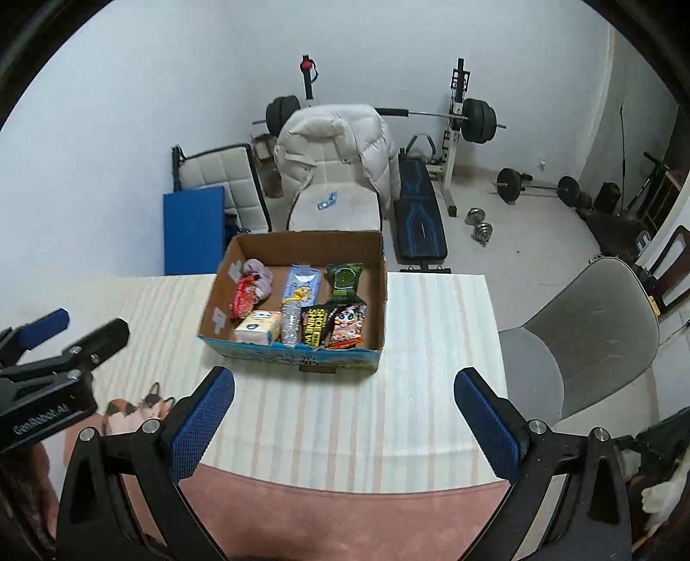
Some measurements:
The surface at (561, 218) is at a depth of 174 cm.
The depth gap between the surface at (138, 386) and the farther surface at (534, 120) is 96 cm.
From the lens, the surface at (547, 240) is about 159 cm away.
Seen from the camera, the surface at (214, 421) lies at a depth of 9 cm.
